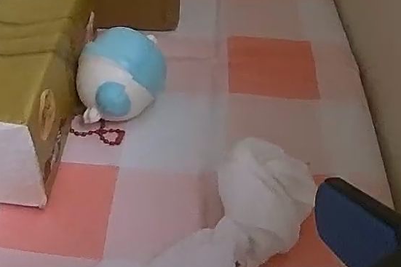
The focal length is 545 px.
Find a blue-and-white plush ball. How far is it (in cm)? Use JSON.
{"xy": [122, 72], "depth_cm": 27.3}
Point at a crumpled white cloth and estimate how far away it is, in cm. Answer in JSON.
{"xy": [264, 195], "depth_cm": 21.1}
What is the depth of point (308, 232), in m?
0.235
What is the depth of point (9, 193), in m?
0.242
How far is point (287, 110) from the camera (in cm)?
29.9
